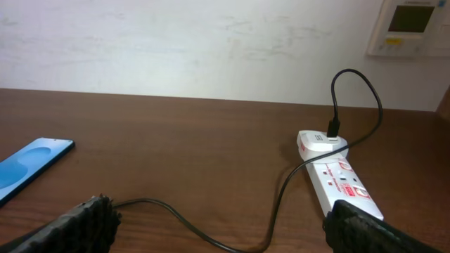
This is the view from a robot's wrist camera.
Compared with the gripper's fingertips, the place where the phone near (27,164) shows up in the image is higher.
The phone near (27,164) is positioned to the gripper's left.
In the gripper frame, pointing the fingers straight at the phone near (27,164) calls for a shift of 0.310 meters left and 0.131 meters down.
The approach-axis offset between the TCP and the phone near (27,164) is 0.224 meters.
